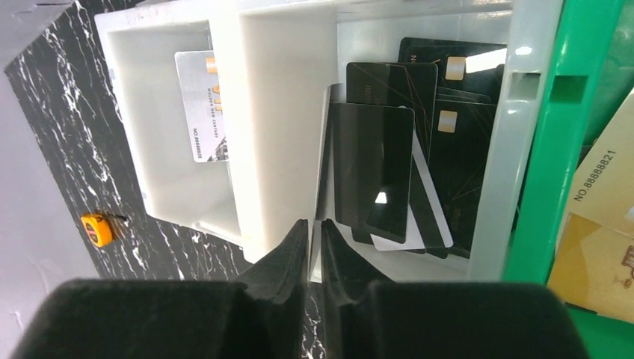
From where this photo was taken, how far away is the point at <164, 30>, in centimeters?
19.4 centimeters
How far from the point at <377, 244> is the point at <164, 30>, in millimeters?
190 millimeters
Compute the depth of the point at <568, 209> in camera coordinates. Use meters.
0.146 meters
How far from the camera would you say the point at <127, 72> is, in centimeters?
21.1 centimeters
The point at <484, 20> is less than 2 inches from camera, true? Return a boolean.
false
